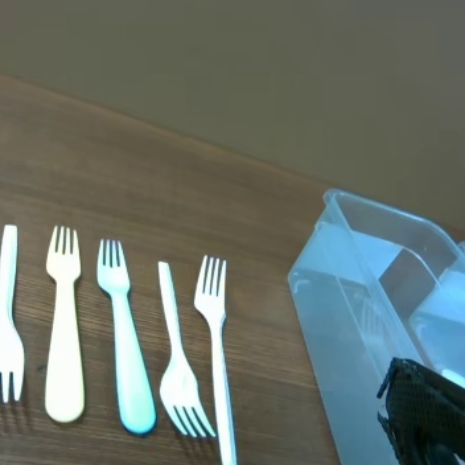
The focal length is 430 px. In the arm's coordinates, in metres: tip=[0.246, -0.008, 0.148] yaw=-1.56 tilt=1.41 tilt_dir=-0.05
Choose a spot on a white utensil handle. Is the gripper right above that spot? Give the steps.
White utensil handle: at (66, 386)
Going straight down, the gripper lands: below the image
Gap right in the image ≈ -0.017 m
Gap up in the image ≈ 0.094 m
Image right, in the arm's axes = (cos(yaw), sin(yaw)) = (cos(-1.56), sin(-1.56)) = (0.011, -1.000)
Image up, in the arm's axes = (-sin(yaw), cos(yaw)) = (1.000, 0.011)
Move = gap right × image right + gap up × image up = -0.017 × (0.011, -1.000) + 0.094 × (1.000, 0.011) = (0.094, 0.018) m
Target = tip + move = (0.246, -0.008) + (0.094, 0.018) = (0.340, 0.010) m
Distance to move = √(0.094² + 0.018²) = 0.096 m
Lined up (within 0.02 m)? 0.096 ≥ 0.02, so no
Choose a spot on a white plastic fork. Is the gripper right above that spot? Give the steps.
White plastic fork: at (209, 297)
Going straight down, the gripper lands: below the image
Gap right in the image ≈ 0.079 m
Gap up in the image ≈ 0.200 m
Image right, in the arm's axes = (cos(yaw), sin(yaw)) = (cos(-1.56), sin(-1.56)) = (0.011, -1.000)
Image up, in the arm's axes = (-sin(yaw), cos(yaw)) = (1.000, 0.011)
Move = gap right × image right + gap up × image up = 0.079 × (0.011, -1.000) + 0.200 × (1.000, 0.011) = (0.201, -0.077) m
Target = tip + move = (0.246, -0.008) + (0.201, -0.077) = (0.447, -0.085) m
Distance to move = √(0.201² + (-0.077)²) = 0.215 m
Lined up (within 0.02 m)? 0.215 ≥ 0.02, so no
